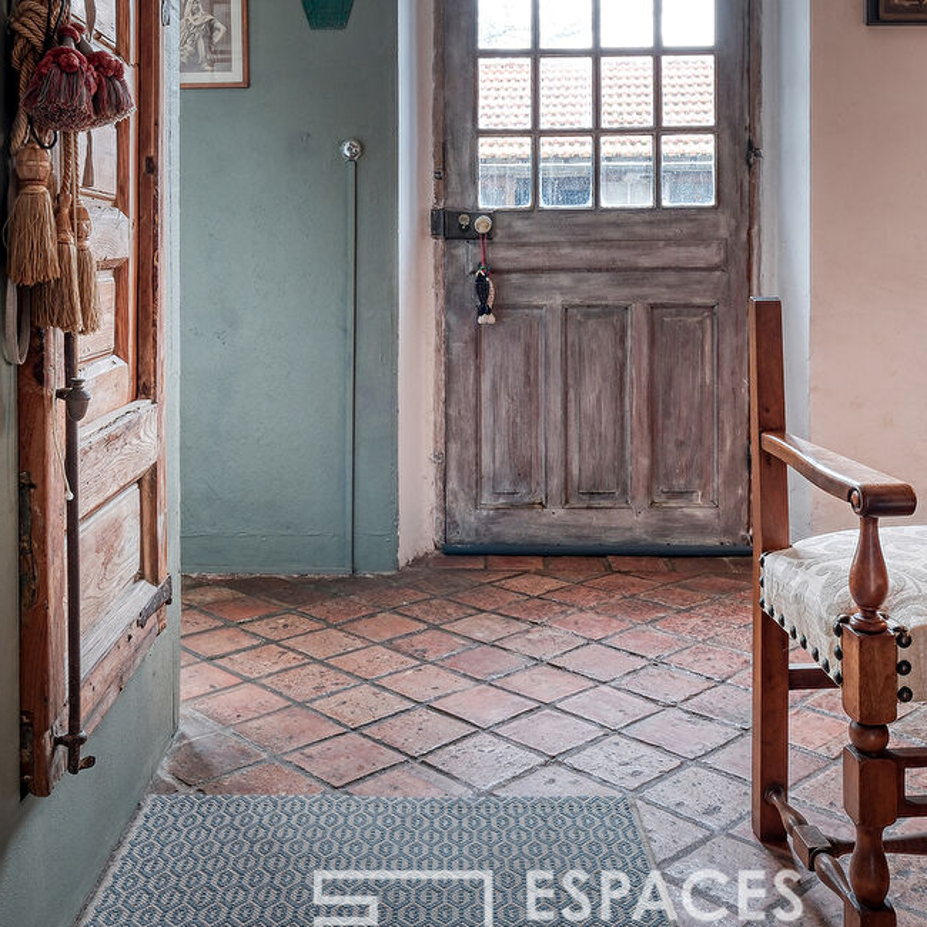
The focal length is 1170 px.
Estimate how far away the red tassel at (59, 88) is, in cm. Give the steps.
Opposite edges: (58, 44), (58, 131)
Real size: about 10.9 cm
Size in the image = 131 - 44 = 87 px
Distance from the camera = focal length * real size / size in the image = 1170 * 10.9 / 87 = 146.6 cm
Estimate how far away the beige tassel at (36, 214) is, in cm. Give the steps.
Opposite edges: (34, 142), (33, 285)
Real size: about 17.8 cm
Size in the image = sqrt((34 - 33)^2 + (285 - 142)^2) = 143 px
Distance from the camera = focal length * real size / size in the image = 1170 * 17.8 / 143 = 145.6 cm
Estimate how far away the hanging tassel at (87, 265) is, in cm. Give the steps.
Opposite edges: (85, 203), (90, 333)
Real size: about 17.5 cm
Size in the image = sqrt((90 - 85)^2 + (333 - 203)^2) = 130 px
Distance from the camera = focal length * real size / size in the image = 1170 * 17.5 / 130 = 157.5 cm
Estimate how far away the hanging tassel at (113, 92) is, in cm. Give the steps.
Opposite edges: (103, 49), (111, 123)
Real size: about 9.7 cm
Size in the image = sqrt((111 - 103)^2 + (123 - 49)^2) = 74 px
Distance from the camera = focal length * real size / size in the image = 1170 * 9.7 / 74 = 153.4 cm
